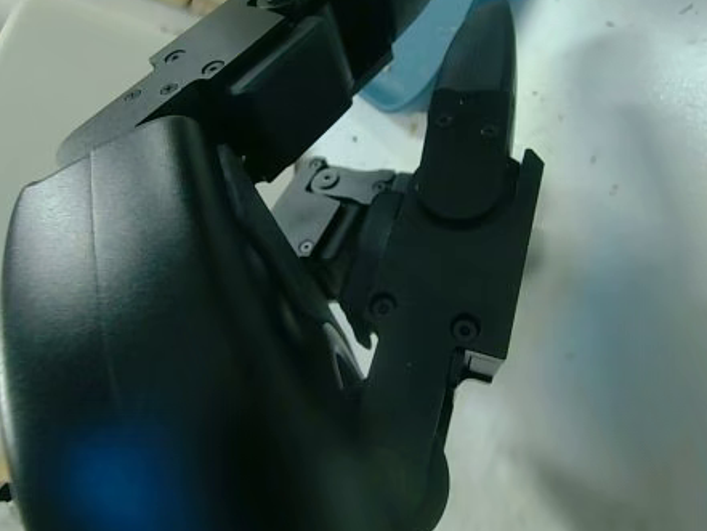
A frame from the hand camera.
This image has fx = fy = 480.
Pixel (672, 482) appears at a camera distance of 0.098 metres.
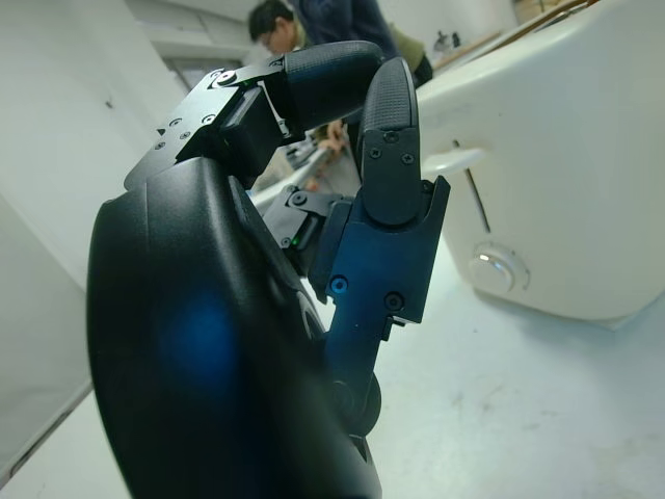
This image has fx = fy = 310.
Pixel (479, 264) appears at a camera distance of 0.212 metres.
